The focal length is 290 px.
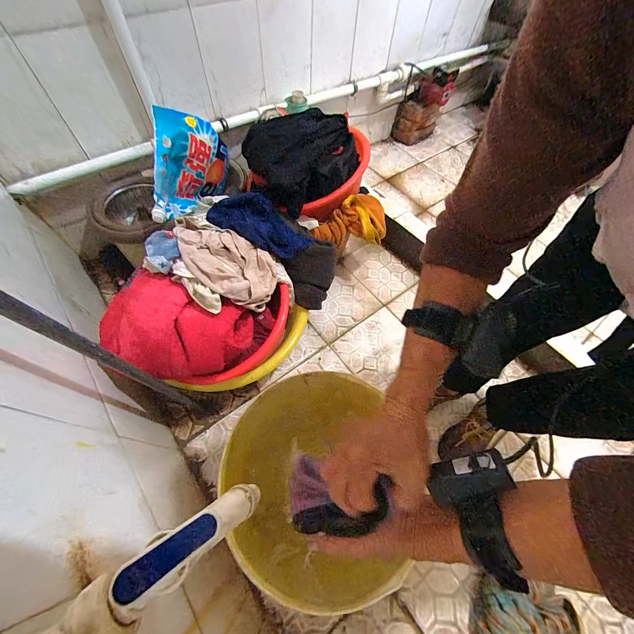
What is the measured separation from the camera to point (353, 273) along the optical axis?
3.510ft

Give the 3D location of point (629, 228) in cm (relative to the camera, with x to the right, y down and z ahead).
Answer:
(22.6, -6.4, 20.9)

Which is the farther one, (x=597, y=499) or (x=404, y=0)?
(x=404, y=0)

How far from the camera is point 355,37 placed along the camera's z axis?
111.2 cm

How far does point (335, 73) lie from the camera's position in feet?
4.185

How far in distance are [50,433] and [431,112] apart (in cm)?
182.7

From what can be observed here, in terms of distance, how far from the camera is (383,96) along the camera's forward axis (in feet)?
4.130

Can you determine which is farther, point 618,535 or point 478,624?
point 478,624

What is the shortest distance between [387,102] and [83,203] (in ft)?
4.164

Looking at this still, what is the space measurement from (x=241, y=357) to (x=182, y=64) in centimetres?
86.9

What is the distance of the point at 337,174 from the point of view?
2.783 ft

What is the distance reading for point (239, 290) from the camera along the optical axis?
0.573 meters

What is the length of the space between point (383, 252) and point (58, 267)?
1.076 metres

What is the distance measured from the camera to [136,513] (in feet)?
1.308

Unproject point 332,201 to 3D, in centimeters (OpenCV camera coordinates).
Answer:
(4.1, -31.4, 78.8)

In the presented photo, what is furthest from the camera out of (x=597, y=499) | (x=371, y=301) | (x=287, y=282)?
(x=371, y=301)

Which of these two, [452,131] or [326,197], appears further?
[452,131]

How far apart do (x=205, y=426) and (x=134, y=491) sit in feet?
1.091

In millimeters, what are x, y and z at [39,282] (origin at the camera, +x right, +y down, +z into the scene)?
(-742, -93, 776)

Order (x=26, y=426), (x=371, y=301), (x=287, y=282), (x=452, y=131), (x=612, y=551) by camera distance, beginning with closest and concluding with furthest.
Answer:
1. (x=612, y=551)
2. (x=26, y=426)
3. (x=287, y=282)
4. (x=371, y=301)
5. (x=452, y=131)

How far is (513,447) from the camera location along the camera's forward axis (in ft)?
2.600

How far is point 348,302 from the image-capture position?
3.297 feet

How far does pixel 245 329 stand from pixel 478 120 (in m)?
1.840
